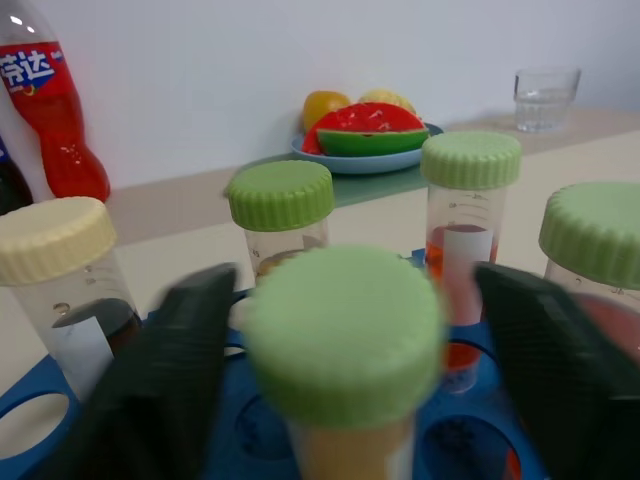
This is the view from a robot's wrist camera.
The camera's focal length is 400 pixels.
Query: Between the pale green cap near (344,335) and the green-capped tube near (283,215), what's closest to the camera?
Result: the pale green cap
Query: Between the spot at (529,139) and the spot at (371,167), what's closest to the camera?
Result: the spot at (371,167)
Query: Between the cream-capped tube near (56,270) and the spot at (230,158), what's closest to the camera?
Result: the cream-capped tube near (56,270)
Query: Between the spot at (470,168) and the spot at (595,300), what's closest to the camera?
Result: the spot at (595,300)
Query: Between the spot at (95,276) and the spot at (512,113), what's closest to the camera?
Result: the spot at (95,276)
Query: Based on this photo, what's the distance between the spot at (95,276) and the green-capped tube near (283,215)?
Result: 60 millimeters
